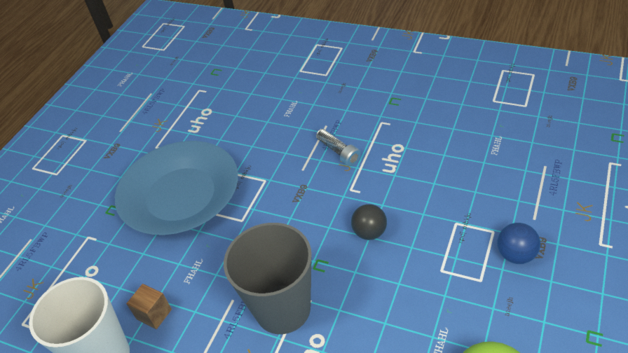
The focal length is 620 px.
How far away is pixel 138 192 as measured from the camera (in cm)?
78.0

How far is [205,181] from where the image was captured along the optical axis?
0.79m

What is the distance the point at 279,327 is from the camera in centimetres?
61.8

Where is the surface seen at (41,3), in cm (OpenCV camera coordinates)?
(-105.4, -67.0, 241.1)

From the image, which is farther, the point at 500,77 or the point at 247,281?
the point at 500,77

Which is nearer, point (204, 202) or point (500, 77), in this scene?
point (204, 202)

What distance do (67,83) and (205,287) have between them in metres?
0.47

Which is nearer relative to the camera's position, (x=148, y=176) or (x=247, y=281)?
(x=247, y=281)

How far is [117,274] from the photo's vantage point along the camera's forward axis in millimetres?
709

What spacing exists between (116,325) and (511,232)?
400 millimetres

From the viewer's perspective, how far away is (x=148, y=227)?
0.73m

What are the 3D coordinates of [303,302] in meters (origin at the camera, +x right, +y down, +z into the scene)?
(-0.010, 0.122, 0.603)

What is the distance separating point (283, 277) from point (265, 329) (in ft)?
0.19

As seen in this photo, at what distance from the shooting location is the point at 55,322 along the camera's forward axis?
23.71 inches

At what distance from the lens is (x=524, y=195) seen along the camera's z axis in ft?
2.35

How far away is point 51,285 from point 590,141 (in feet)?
2.16

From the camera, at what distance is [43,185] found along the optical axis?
0.82 meters
